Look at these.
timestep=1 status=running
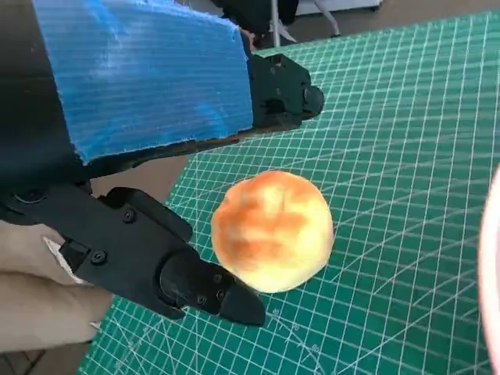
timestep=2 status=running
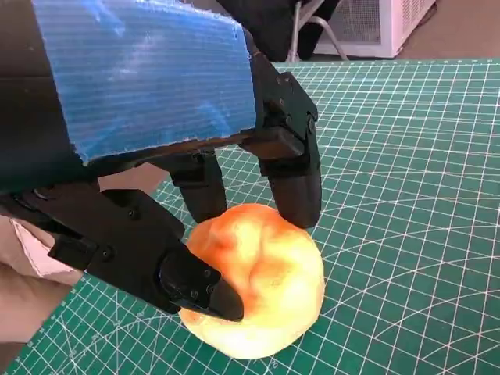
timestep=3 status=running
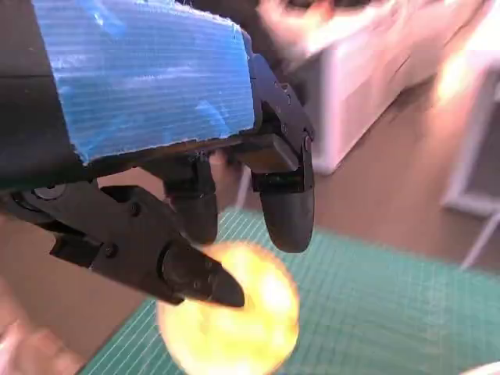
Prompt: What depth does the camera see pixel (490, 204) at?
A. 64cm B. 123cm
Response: B

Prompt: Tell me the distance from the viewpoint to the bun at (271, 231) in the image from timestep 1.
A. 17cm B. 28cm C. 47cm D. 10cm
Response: A

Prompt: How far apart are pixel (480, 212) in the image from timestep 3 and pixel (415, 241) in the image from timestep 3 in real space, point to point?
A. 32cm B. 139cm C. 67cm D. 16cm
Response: A

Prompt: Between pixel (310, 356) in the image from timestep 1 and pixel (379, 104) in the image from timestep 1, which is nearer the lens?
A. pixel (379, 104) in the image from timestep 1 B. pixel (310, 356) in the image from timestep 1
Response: B

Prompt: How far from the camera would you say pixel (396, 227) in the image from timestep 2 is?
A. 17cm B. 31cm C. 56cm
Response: A

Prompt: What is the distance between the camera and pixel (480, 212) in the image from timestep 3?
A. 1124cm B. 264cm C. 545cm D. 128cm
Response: D

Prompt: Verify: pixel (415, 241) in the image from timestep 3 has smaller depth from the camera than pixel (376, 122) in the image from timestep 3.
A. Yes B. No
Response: A

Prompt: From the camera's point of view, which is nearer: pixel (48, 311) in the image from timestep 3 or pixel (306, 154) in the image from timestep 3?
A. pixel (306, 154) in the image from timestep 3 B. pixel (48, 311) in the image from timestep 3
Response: A

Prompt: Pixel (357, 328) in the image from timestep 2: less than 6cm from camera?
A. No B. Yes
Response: A

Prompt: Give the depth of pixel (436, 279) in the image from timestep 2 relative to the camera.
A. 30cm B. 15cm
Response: B

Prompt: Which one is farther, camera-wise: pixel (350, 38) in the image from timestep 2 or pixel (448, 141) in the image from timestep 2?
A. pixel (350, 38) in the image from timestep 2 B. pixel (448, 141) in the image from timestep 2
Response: A

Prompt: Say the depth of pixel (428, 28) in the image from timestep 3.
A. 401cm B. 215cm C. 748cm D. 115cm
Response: B

